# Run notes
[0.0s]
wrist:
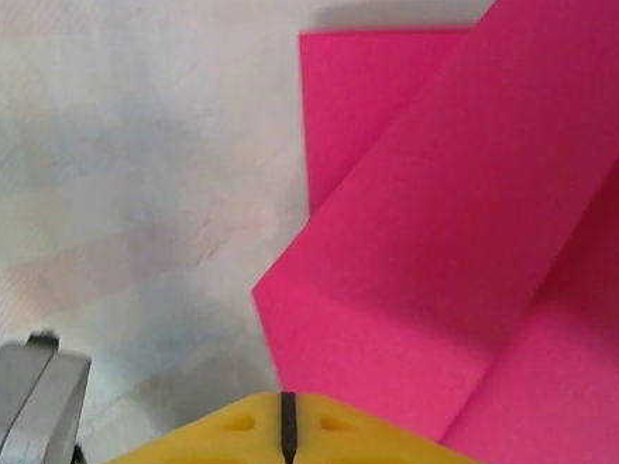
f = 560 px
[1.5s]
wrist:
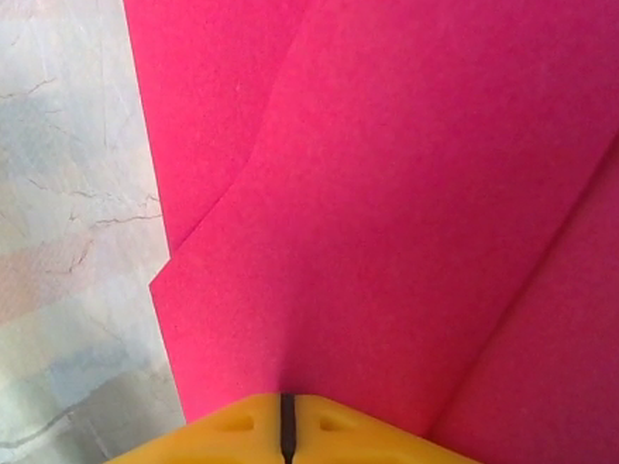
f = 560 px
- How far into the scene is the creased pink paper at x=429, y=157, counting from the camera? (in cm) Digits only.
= 6.2
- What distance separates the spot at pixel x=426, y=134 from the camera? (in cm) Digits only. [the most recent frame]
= 6.1
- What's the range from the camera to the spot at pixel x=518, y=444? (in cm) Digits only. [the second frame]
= 6.7
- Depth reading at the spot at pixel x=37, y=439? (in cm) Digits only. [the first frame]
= 12.0
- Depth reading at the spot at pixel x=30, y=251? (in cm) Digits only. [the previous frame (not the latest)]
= 30.2
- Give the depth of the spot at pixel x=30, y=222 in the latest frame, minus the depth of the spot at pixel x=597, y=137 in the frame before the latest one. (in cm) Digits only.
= 7.1
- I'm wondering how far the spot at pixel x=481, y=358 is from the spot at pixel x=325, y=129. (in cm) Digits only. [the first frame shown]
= 5.8
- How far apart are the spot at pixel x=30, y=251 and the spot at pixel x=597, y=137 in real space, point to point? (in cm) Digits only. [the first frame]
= 29.6
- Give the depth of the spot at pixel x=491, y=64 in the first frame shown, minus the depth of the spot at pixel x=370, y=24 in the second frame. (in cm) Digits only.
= 2.8
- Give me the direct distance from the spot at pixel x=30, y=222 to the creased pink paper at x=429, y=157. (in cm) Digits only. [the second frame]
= 13.1
